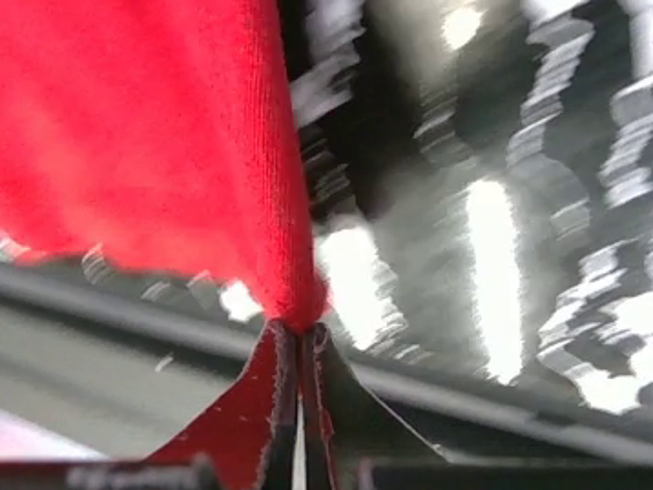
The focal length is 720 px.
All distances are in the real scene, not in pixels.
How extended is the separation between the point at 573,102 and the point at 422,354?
0.297 feet

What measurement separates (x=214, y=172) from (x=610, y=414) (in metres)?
0.110

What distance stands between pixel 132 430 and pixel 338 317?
7.50 inches

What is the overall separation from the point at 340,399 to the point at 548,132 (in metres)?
0.062

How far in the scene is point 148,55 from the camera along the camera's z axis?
0.501 feet

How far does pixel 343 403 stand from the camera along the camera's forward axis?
9.7 cm

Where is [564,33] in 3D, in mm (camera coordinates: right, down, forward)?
(37, -33, 112)

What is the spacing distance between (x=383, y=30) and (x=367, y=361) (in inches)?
4.24

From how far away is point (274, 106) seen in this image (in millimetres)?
131

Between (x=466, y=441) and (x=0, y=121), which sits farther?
(x=466, y=441)

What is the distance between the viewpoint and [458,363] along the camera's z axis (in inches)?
7.33

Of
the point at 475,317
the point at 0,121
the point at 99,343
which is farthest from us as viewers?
the point at 99,343

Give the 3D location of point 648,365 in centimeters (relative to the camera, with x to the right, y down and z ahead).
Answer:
(6.9, 2.6, 15.4)

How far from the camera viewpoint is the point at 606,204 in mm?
131

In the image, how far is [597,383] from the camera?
0.166 meters

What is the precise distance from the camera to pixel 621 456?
0.183 meters

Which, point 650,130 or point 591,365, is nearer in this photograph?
point 650,130

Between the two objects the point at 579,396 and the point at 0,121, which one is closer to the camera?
the point at 579,396

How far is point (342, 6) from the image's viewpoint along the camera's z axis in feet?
0.417

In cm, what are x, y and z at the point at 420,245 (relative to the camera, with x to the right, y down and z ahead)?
(2.1, 0.0, 16.1)

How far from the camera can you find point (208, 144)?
162 mm

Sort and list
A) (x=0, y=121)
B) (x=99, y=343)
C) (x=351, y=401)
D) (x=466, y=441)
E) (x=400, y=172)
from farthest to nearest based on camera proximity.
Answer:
(x=99, y=343) > (x=466, y=441) > (x=0, y=121) > (x=400, y=172) > (x=351, y=401)

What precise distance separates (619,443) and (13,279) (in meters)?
0.236
